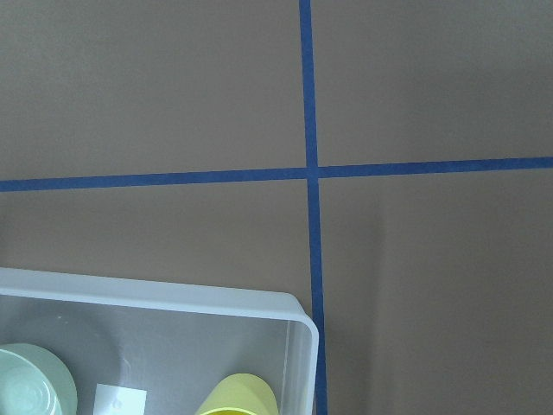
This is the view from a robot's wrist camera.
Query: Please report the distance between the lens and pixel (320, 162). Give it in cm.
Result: 34.6
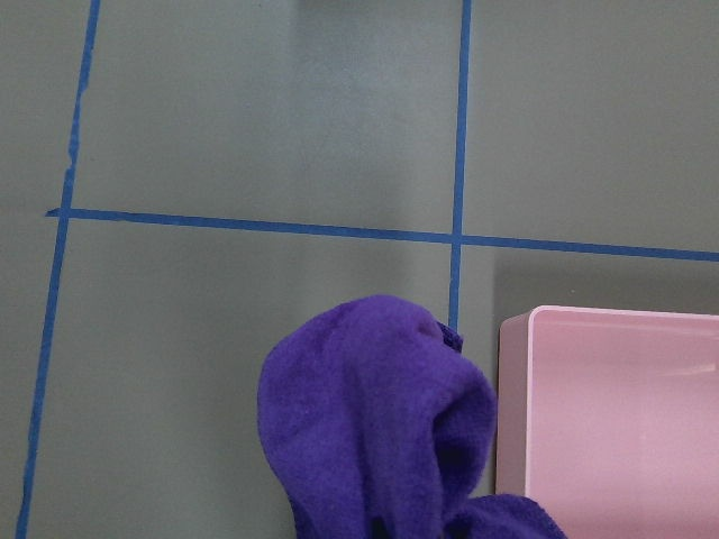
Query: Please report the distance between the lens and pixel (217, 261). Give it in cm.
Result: 53.1
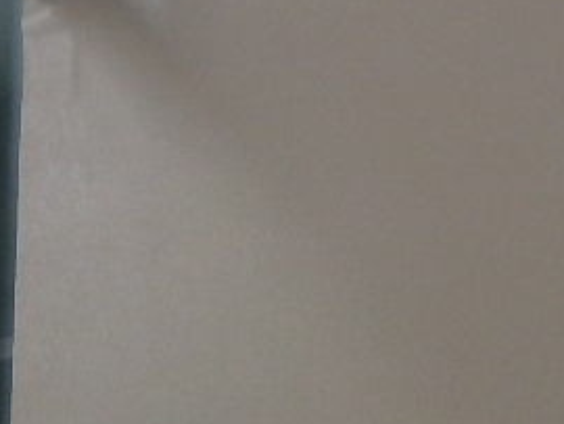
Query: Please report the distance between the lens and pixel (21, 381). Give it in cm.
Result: 53.1
